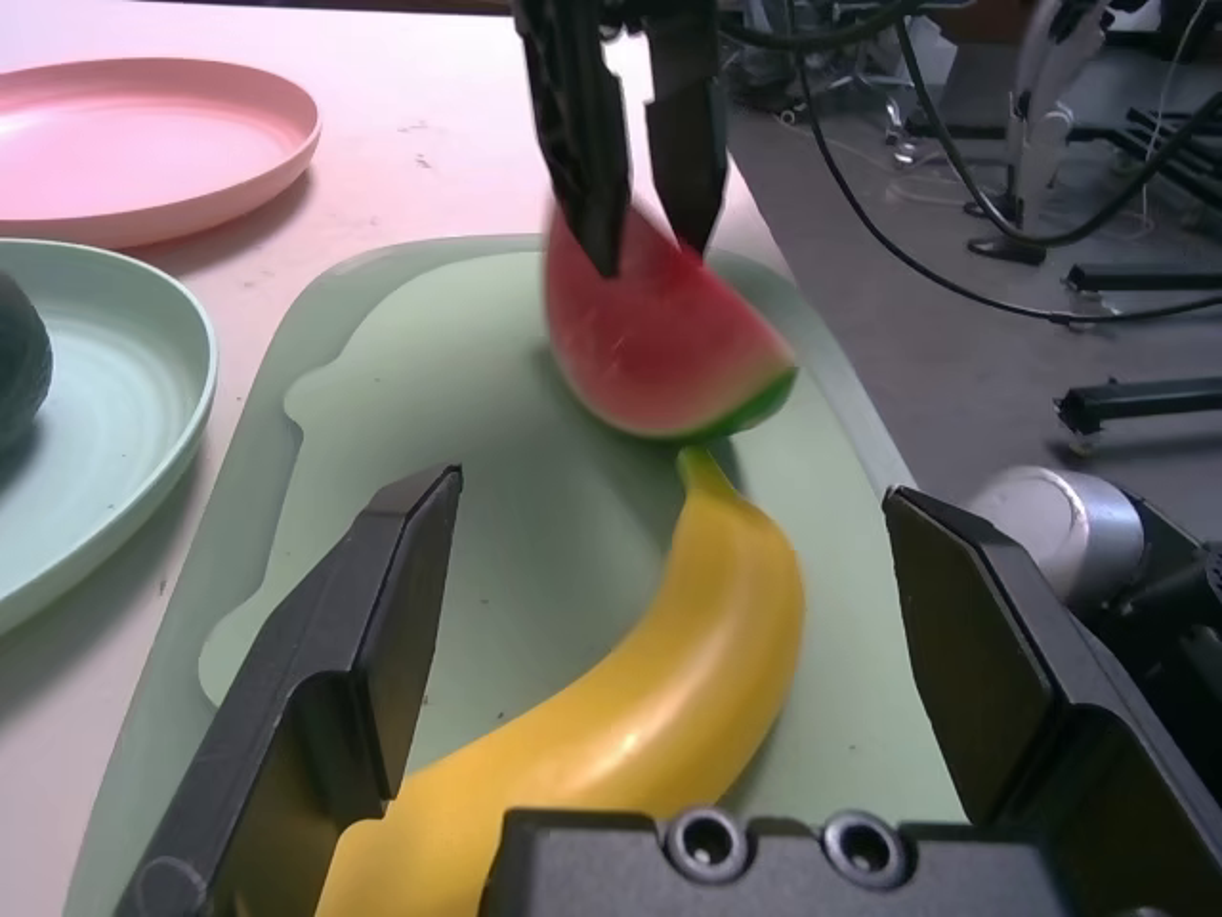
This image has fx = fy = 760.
### Across the image, toward the watermelon wedge, which way does the green plate located at column 111, row 440 need to go? Left or right?
right

### Looking at the gripper camera image, is the watermelon wedge narrower than 1.4 inches? Return a boolean.
false

